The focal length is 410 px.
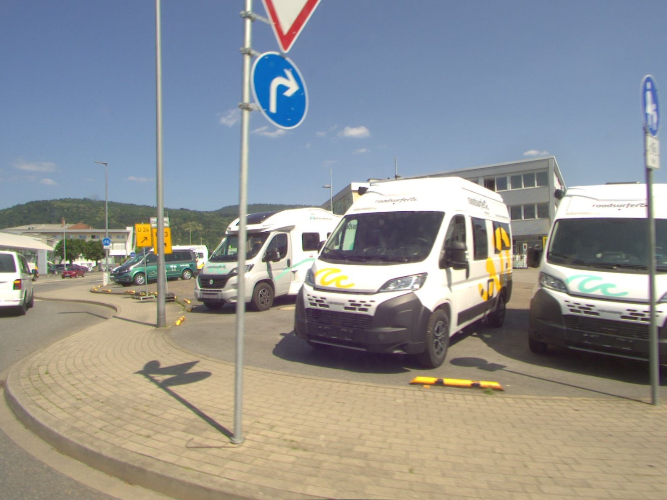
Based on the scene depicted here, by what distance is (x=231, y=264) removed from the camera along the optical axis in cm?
1067

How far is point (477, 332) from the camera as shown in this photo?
7.51m

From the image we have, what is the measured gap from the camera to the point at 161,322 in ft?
28.5

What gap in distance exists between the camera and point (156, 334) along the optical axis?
780 centimetres

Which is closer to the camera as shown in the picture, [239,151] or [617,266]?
[239,151]

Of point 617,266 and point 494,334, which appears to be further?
point 494,334

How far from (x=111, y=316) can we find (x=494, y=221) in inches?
427

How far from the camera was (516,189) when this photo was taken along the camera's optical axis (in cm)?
4455

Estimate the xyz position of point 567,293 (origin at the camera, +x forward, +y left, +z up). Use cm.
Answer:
(531, -310, -55)

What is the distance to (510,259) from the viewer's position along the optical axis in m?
8.23

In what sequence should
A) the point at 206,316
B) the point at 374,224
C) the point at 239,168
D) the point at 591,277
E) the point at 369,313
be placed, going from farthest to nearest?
the point at 206,316, the point at 374,224, the point at 591,277, the point at 369,313, the point at 239,168

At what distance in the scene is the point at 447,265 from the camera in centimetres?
528

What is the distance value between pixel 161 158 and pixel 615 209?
8.53 meters

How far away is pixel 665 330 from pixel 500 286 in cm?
326

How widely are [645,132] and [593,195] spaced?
2695 mm

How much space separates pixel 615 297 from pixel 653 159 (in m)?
1.80

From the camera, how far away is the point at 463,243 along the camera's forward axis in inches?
209

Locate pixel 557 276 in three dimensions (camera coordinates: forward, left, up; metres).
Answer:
(5.54, -3.10, -0.36)

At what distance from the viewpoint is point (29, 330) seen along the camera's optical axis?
9.69 metres

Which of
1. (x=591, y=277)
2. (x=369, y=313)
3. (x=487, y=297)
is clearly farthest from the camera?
(x=487, y=297)

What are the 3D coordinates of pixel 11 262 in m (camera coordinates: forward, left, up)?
(12.50, 9.54, -0.37)

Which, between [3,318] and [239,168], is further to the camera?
[3,318]

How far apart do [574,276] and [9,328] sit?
11779 millimetres
